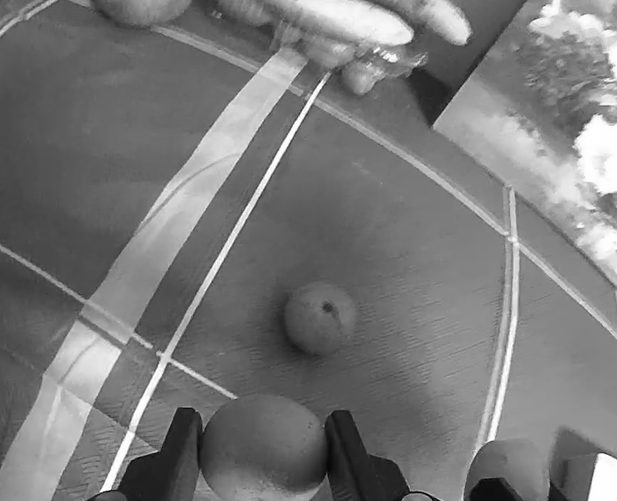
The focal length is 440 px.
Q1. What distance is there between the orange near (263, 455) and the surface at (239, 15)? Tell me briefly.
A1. About 34.0 cm.

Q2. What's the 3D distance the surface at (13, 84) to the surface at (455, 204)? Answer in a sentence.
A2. I get 32.9 cm.

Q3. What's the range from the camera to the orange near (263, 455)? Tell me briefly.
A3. Depth: 9.6 cm.

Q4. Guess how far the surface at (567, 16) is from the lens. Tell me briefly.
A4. Somewhere near 27.3 cm.

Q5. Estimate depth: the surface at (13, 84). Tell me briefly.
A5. Somewhere near 22.1 cm.

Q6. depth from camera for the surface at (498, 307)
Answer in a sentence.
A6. The surface at (498, 307) sits about 29.6 cm away.

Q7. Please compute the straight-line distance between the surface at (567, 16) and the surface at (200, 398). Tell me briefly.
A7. About 38.3 cm.

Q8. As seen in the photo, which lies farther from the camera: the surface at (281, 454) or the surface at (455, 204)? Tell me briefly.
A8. Farther: the surface at (455, 204)

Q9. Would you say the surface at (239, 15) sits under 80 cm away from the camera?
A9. yep

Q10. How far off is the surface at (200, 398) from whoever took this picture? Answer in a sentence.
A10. It's 18.5 cm away.

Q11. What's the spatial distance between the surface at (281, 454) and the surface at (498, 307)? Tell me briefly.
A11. Roughly 24.7 cm in a straight line.

